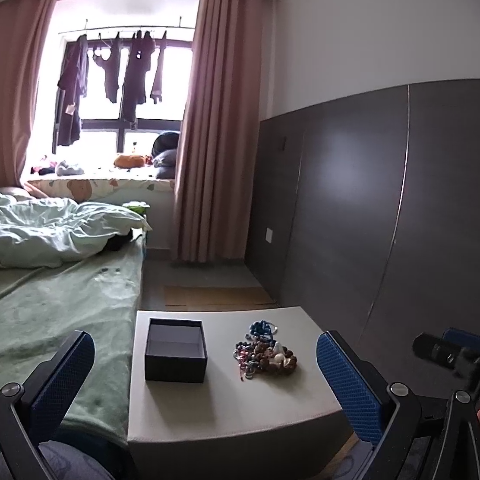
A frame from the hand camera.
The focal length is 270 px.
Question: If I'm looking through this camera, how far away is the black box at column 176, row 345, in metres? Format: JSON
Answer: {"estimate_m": 0.461}

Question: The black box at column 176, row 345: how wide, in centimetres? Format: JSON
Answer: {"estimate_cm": 10.7}

